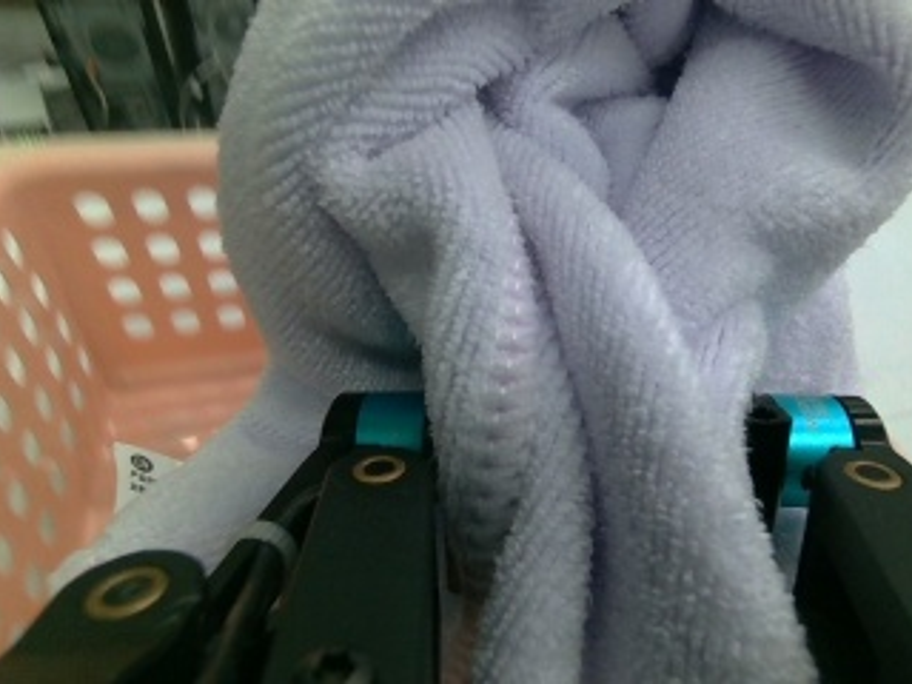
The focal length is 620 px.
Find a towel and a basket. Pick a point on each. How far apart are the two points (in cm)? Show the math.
Towel: at (560, 192), depth ≈ 7.2 cm
Basket: at (92, 346), depth ≈ 21.0 cm
Offset across the image ≈ 15.4 cm
Depth offset = 21.0 − 7.2 = 13.8 cm
Total distance = √(offset across the image² + depth offset²) = √(15.4² + 13.8²) = 20.7 cm
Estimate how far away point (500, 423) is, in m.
0.067
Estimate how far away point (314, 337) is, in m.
0.088
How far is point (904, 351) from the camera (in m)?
0.306
